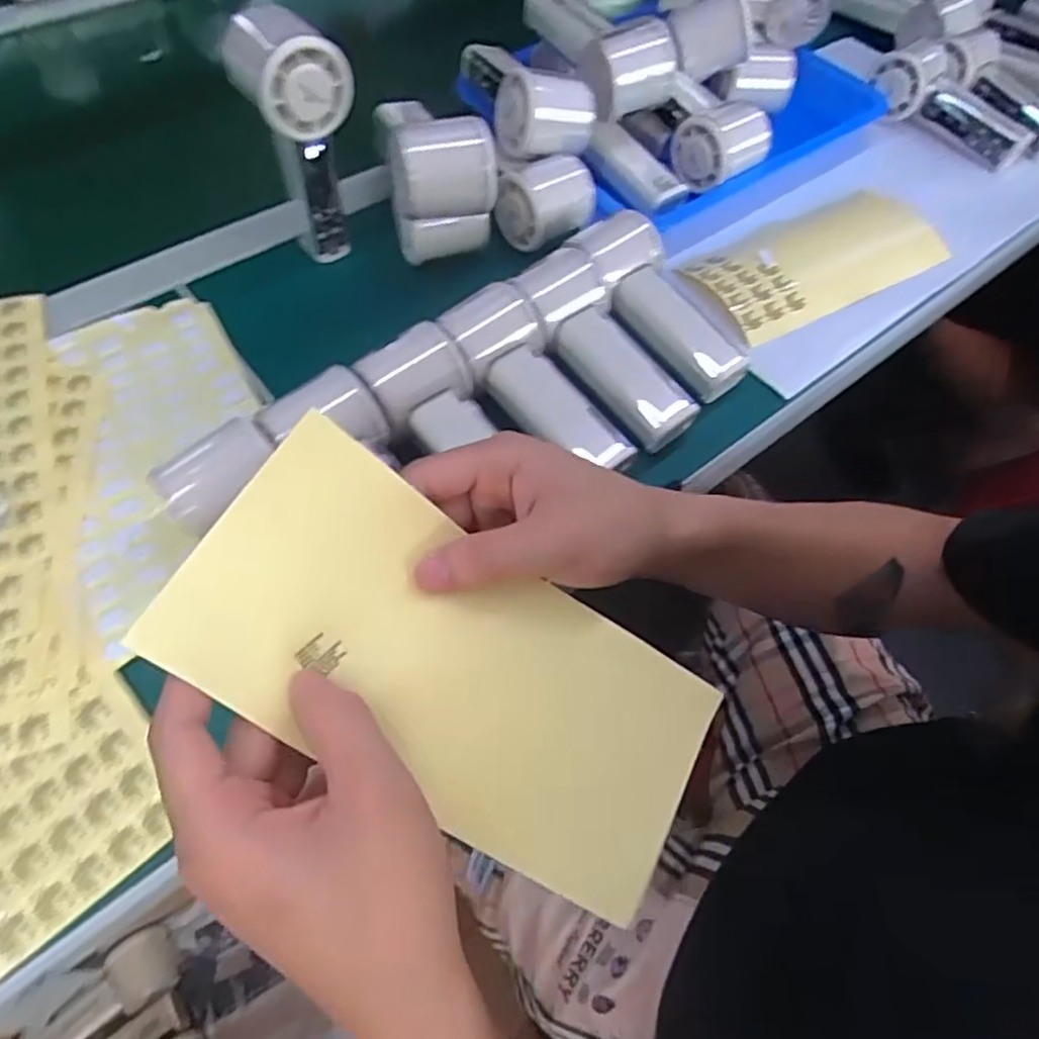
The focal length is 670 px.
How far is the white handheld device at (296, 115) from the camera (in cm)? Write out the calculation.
Edges: (240, 8), (350, 252)
Actual span ≈ 18.1 cm
Span in the image = √((350 - 240)² + (252 - 8)²) = 268 px
Depth = focal length · actual span / span in the image = 670 · 18.1 / 268 = 45.3 cm
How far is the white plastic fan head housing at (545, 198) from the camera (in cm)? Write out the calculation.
Edges: (495, 204), (596, 204)
Actual span ≈ 7.7 cm
Span in the image = 596 - 495 = 101 px
Depth = focal length · actual span / span in the image = 670 · 7.7 / 101 = 51.1 cm
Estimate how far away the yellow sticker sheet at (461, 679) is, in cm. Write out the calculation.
Edges: (212, 524), (680, 804)
Actual span ≈ 21.2 cm
Span in the image = √((680 - 212)² + (804 - 524)²) = 545 px
Depth = focal length · actual span / span in the image = 670 · 21.2 / 545 = 26.1 cm
